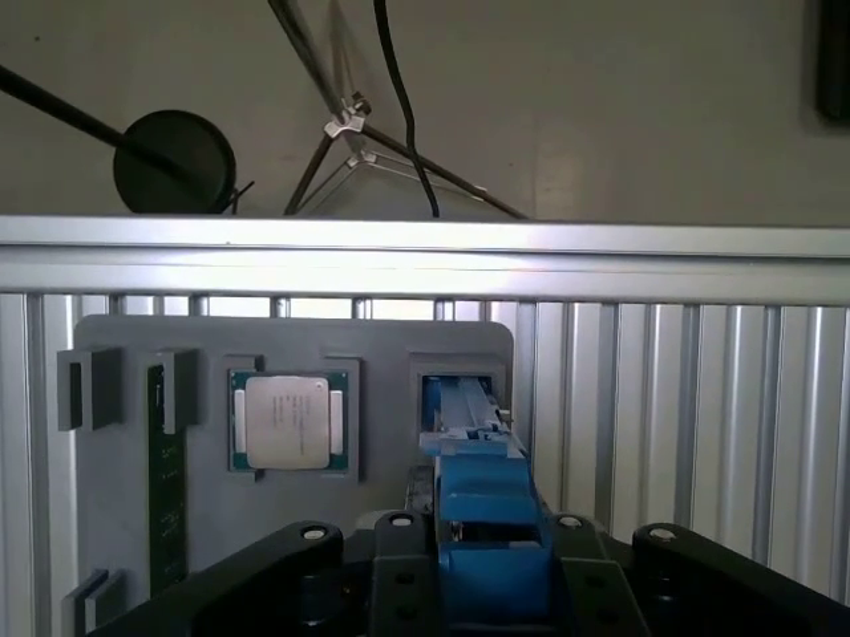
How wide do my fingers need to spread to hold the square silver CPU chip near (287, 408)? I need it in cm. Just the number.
3.8
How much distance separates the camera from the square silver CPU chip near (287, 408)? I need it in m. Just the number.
0.231
